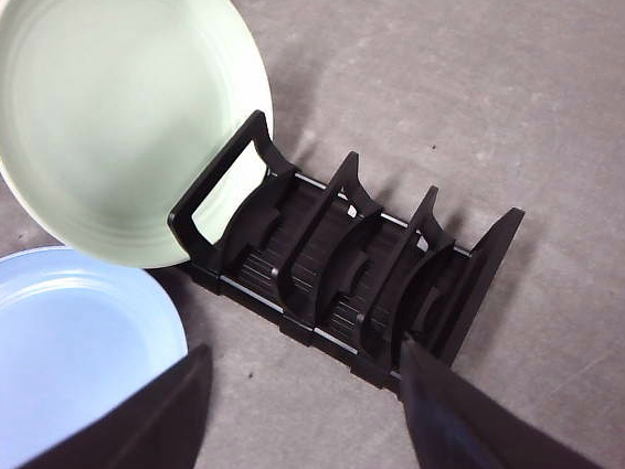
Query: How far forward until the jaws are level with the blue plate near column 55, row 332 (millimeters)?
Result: 197 millimeters.
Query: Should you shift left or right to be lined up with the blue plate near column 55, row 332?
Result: Left.
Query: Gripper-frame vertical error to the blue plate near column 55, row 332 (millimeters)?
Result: Down by 114 millimeters.
